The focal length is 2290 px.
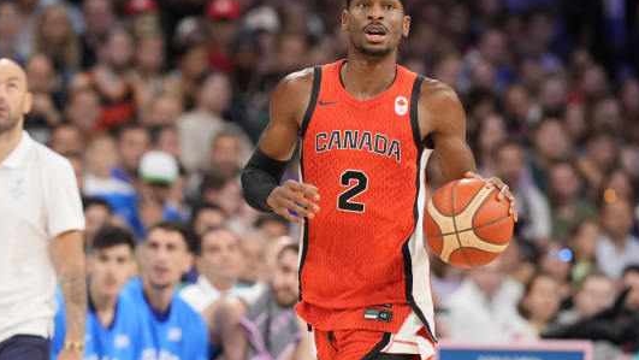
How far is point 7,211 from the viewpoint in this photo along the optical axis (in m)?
9.76

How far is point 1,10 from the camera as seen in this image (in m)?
18.5

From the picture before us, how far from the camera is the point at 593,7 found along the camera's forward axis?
27.2 metres

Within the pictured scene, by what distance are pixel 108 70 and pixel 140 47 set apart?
558 mm

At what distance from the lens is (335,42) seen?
21804 mm

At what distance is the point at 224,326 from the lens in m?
13.9

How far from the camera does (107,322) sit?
13.1 meters

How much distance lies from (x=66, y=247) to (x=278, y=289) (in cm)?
434

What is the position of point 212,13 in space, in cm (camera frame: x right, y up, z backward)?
(-98, 152, -2094)

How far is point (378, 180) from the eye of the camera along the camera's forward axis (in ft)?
28.2

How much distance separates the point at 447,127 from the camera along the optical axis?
8672mm

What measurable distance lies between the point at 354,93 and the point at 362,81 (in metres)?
0.06

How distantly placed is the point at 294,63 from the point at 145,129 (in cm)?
313

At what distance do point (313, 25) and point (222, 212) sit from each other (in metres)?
6.57

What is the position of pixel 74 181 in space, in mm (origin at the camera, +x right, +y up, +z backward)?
(-1066, -5, -9936)

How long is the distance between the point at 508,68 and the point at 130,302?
38.7 ft

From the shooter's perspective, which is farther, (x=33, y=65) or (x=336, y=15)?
(x=336, y=15)

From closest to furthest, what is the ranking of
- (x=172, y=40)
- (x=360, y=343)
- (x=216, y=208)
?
(x=360, y=343)
(x=216, y=208)
(x=172, y=40)

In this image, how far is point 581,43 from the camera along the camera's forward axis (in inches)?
1039

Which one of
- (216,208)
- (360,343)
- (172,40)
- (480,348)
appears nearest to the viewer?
(360,343)

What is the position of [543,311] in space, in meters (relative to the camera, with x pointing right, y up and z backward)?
(1.61, -0.94, -16.36)

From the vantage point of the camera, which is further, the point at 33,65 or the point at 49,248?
the point at 33,65

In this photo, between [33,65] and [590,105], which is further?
[590,105]
